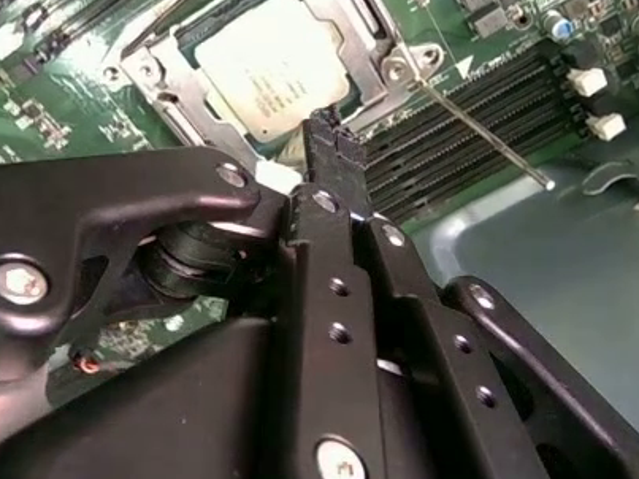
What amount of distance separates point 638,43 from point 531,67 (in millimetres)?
39

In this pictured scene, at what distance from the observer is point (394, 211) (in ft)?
0.814

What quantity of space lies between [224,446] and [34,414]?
0.021 m

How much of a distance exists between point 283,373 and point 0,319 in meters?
0.032

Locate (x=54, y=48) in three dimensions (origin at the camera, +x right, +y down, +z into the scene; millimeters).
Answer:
(-87, -62, 196)

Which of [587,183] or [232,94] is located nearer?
[232,94]

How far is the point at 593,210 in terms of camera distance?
0.224 metres

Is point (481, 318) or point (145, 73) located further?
point (145, 73)

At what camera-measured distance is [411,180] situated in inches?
9.42

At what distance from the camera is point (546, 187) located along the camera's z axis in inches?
9.61

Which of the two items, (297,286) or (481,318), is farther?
(481,318)

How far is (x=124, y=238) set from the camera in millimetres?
93

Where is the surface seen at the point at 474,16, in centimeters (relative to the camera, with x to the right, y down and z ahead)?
(5.1, -7.3, 20.4)

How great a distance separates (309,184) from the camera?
4.98 inches

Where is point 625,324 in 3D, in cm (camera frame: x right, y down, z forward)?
(8.8, 2.4, 18.8)

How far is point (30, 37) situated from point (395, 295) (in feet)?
0.495

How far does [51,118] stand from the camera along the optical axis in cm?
21.4

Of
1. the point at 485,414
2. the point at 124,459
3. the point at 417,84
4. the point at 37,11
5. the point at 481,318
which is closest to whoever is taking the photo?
the point at 124,459

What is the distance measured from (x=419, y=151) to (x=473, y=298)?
122 mm

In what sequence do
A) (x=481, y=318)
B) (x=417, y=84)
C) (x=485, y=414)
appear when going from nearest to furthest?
1. (x=485, y=414)
2. (x=481, y=318)
3. (x=417, y=84)

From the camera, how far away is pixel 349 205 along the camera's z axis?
0.438 ft

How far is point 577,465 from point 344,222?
0.055 meters

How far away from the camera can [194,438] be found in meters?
0.068
